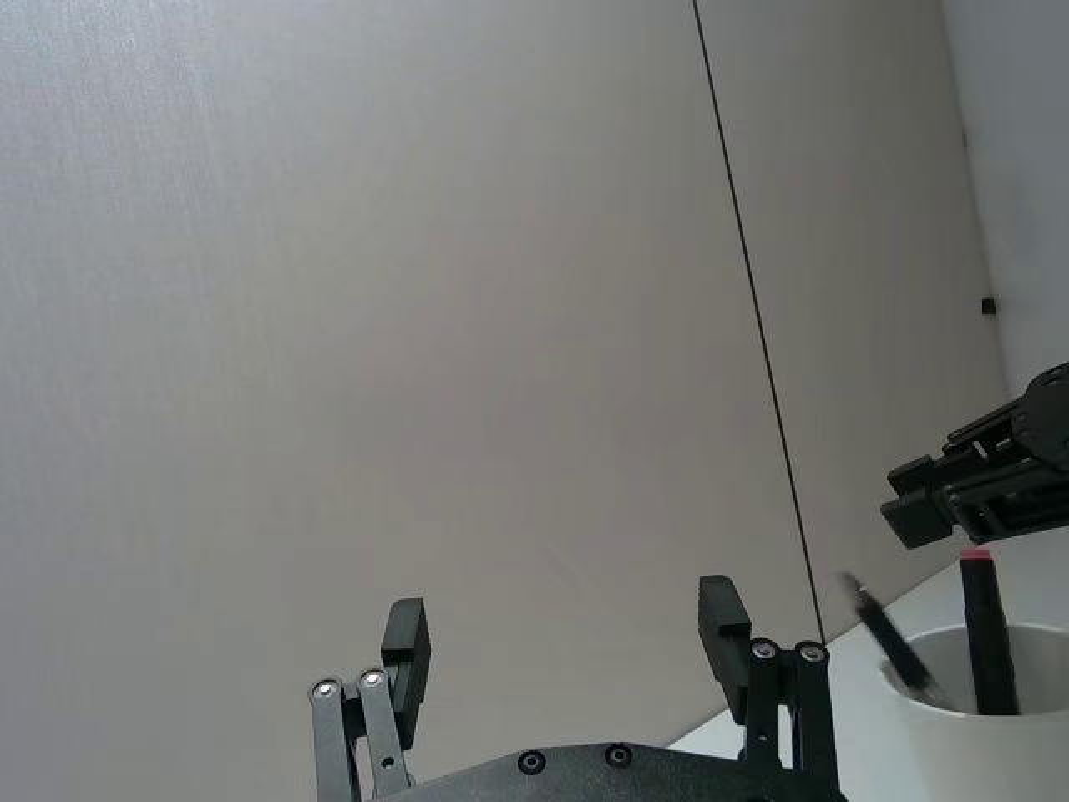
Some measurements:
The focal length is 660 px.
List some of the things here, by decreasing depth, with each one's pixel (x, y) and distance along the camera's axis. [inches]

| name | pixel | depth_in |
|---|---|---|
| black pen | [993, 667] | 11.5 |
| white cup | [964, 756] | 9.8 |

